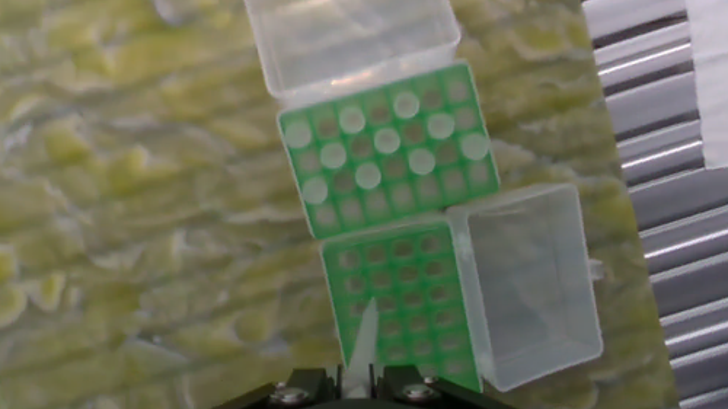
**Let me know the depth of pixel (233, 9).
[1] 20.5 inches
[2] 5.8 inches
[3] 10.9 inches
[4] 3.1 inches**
[1]

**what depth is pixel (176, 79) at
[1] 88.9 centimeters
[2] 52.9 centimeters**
[2]

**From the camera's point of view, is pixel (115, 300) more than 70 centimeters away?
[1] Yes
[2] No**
[2]

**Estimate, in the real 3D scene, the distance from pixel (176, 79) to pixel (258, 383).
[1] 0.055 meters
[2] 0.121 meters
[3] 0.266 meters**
[3]

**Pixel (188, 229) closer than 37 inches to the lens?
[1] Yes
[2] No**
[1]

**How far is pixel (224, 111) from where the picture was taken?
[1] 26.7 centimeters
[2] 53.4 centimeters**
[2]

